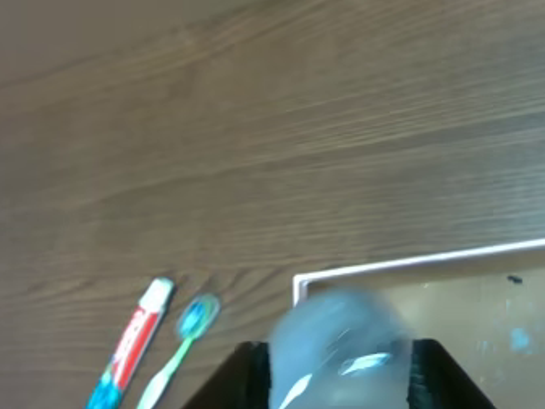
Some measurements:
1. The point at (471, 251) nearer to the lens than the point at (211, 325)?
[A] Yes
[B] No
[A] Yes
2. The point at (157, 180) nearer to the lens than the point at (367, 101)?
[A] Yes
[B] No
[B] No
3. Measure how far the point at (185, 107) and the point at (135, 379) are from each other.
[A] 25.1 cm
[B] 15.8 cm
[A] 25.1 cm
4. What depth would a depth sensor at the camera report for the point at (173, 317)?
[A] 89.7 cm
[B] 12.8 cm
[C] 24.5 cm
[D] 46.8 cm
[D] 46.8 cm
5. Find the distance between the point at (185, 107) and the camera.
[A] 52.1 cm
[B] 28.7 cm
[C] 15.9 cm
[A] 52.1 cm
